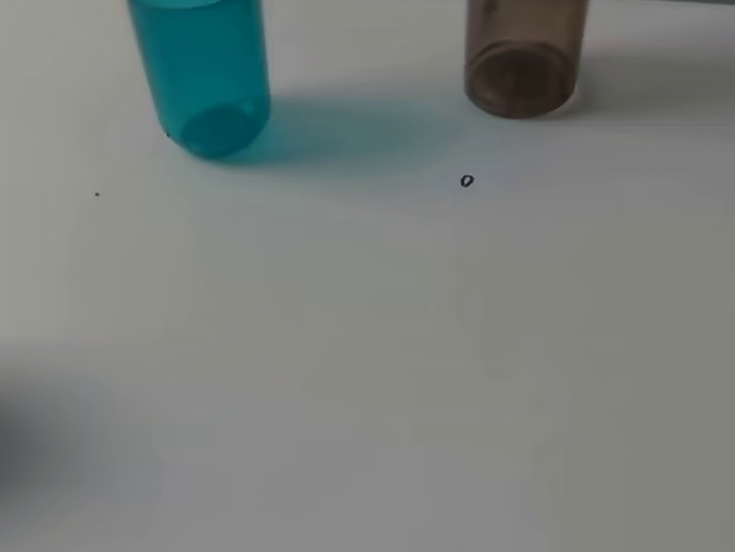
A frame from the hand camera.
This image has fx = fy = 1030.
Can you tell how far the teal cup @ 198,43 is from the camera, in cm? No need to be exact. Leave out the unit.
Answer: 50
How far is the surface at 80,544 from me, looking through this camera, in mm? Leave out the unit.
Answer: 412
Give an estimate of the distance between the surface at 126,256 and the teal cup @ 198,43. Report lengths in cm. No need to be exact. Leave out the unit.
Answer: 11
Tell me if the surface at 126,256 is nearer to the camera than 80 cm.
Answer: Yes
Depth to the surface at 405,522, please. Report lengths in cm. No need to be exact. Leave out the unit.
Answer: 41
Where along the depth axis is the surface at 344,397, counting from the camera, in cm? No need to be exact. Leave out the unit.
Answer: 46
